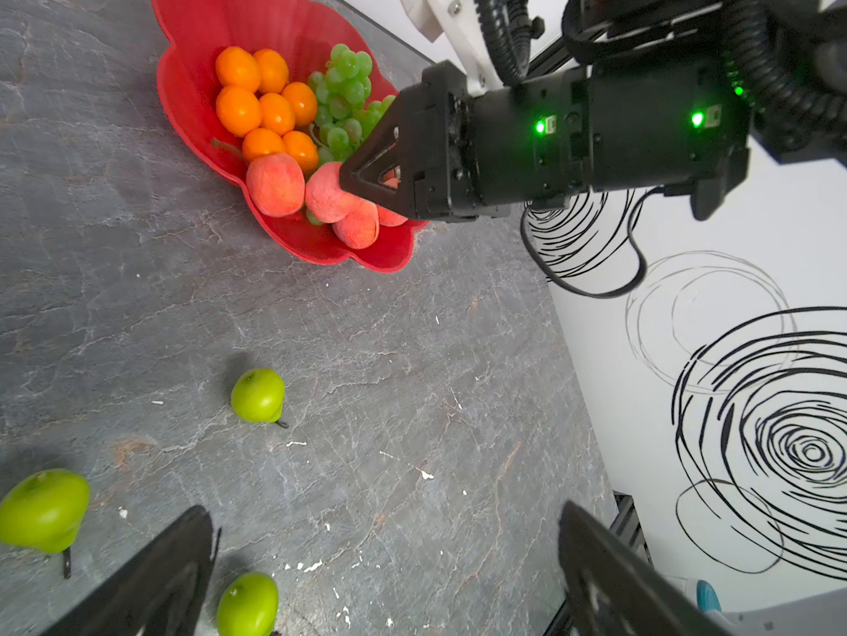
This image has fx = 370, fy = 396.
Does the peach at (274, 174) come in narrower than 3 in? Answer: Yep.
What camera-frame translation would place the peach at (274, 174) exactly where the glossy red flower-shaped fruit bowl at (215, 8) is (left/right, up/down, forward/back)? Roughly is fine. Answer: 2 in to the left; 5 in up; 1 in forward.
